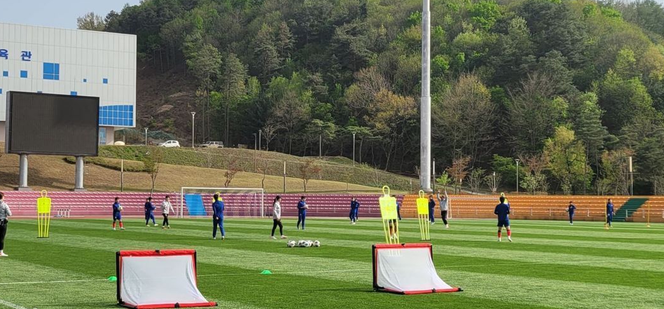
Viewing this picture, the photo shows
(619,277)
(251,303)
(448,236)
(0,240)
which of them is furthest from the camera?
(448,236)

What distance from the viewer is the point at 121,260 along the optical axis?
13.3 metres

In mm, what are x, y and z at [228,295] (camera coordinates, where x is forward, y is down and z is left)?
(14614, 2423, 1769)

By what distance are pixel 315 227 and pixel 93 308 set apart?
29.6 meters

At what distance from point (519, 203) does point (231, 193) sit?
75.2 ft

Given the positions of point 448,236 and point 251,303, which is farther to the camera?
point 448,236

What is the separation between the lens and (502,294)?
587 inches

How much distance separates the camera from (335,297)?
47.2 feet

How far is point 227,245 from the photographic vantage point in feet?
91.4

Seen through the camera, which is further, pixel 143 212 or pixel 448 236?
pixel 143 212

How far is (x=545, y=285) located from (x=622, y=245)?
14.1m

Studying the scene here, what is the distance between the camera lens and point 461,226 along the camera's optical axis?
45946 mm

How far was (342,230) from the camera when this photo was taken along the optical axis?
1566 inches

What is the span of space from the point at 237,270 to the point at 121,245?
10247 millimetres

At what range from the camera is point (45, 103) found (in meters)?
63.5

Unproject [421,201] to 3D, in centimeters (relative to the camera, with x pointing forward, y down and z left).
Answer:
(2804, 152, -290)

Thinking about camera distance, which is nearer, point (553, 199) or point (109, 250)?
point (109, 250)

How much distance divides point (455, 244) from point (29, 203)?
44.2 metres

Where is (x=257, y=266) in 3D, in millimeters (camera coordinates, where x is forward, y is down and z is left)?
(20335, 2669, 1777)

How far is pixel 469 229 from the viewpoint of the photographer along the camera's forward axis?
135 ft

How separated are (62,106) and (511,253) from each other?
155 feet

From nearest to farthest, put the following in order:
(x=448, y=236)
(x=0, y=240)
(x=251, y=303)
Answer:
(x=251, y=303) < (x=0, y=240) < (x=448, y=236)

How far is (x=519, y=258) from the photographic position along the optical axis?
23155mm
